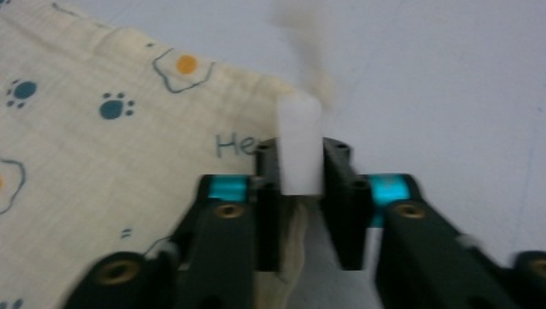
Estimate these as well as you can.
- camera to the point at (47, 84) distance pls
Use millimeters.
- 140 millimeters
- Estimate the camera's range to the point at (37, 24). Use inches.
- 6.3 inches
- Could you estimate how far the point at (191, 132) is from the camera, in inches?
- 4.9 inches
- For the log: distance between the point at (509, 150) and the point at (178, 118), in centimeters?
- 13.5 centimeters
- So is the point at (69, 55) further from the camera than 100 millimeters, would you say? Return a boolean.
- True
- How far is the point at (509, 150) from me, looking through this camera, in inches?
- 4.6 inches
